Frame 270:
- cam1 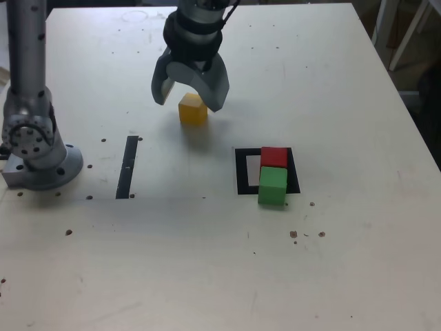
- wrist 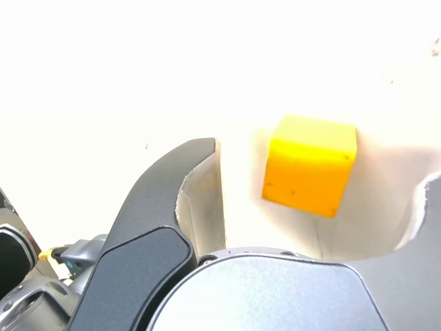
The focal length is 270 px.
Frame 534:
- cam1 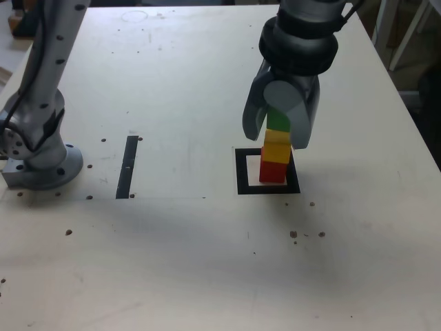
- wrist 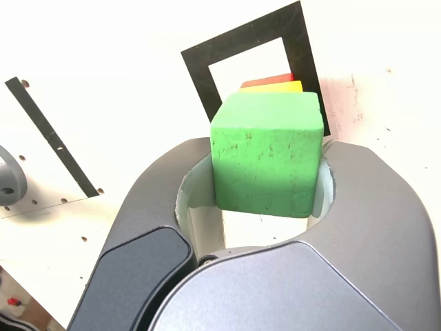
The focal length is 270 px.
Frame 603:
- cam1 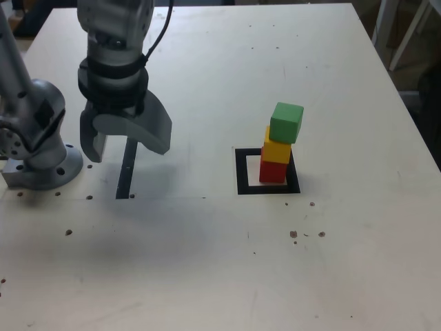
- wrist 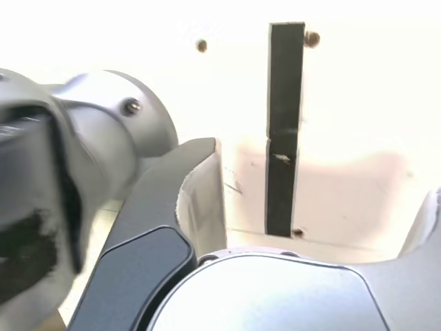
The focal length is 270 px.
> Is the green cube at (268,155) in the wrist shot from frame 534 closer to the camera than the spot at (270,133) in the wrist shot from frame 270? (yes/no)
yes
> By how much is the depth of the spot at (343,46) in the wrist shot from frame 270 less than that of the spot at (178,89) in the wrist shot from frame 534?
10.0 centimeters
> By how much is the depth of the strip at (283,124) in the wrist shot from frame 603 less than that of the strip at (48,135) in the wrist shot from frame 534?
12.4 centimeters
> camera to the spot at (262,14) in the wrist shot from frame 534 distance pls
19.5 centimeters
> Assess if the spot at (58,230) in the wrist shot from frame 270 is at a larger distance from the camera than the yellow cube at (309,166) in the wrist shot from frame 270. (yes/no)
yes
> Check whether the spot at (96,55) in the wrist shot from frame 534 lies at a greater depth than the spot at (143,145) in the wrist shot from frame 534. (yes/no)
no
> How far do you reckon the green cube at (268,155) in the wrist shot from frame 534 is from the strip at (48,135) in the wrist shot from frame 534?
29.1 centimeters
